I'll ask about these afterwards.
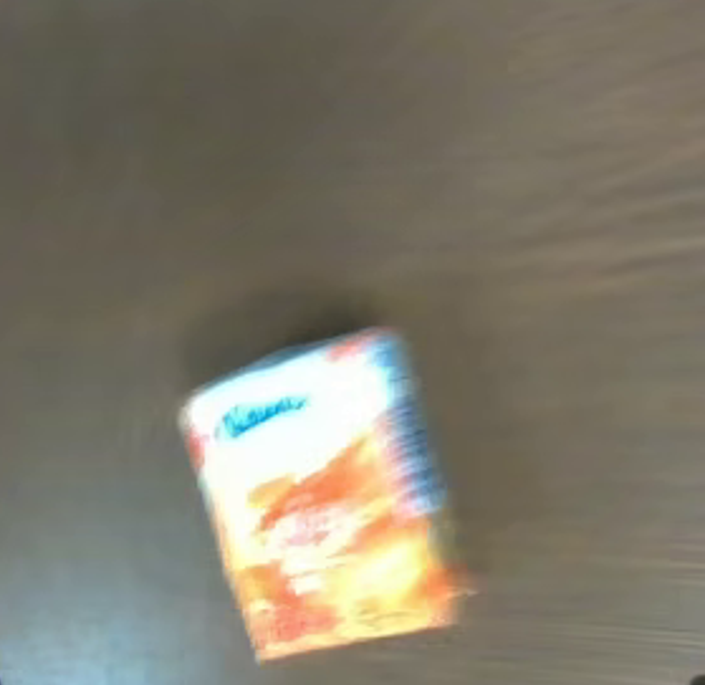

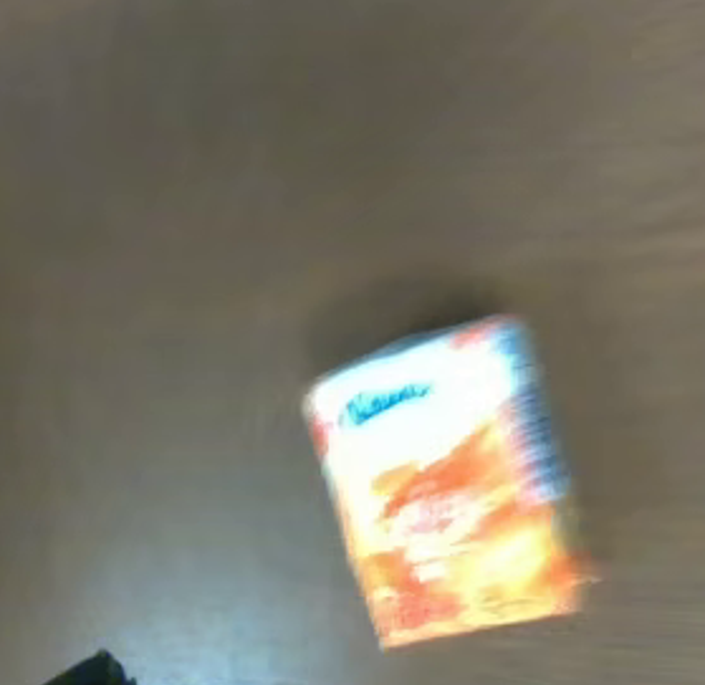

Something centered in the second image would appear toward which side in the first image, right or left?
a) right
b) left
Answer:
b
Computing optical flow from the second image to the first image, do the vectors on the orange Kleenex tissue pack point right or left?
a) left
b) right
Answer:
a
